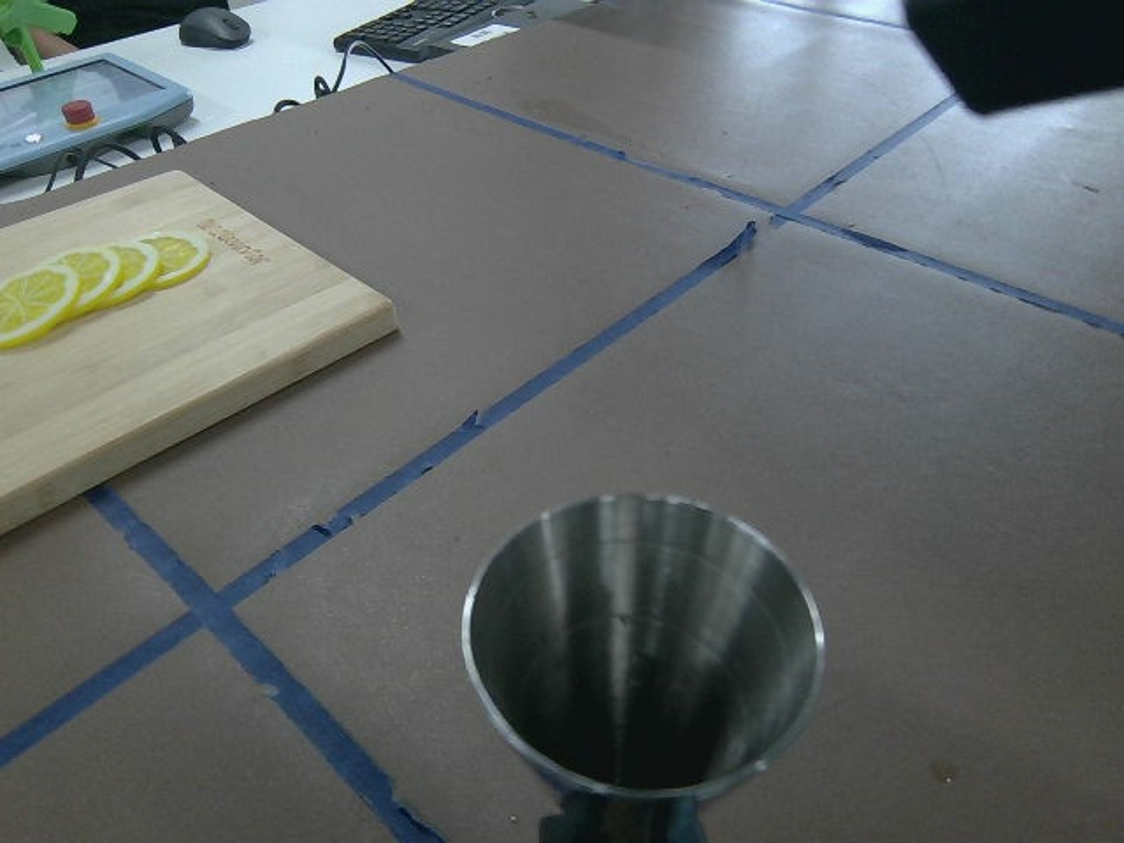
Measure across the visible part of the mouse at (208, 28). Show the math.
Actual span ≈ 9.6 cm
Edges: (180, 28), (250, 28)
Apparent span = 250 - 180 = 70 px
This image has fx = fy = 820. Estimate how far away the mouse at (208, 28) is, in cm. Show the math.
Depth = focal length * actual span / apparent span = 820 * 9.6 / 70 = 112.5 cm
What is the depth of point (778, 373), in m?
0.389
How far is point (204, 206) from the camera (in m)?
0.495
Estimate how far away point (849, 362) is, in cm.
39.4
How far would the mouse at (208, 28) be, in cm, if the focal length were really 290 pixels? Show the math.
Depth = focal length * actual span / apparent span = 290 * 9.6 / 70 = 39.8 cm
